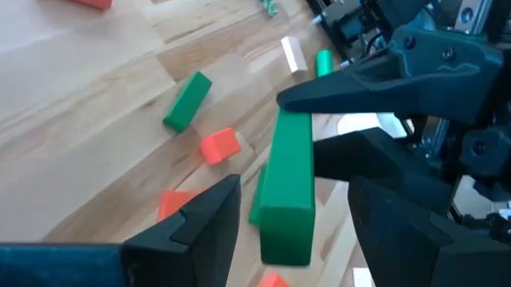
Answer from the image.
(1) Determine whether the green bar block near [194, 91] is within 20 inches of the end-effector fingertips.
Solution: yes
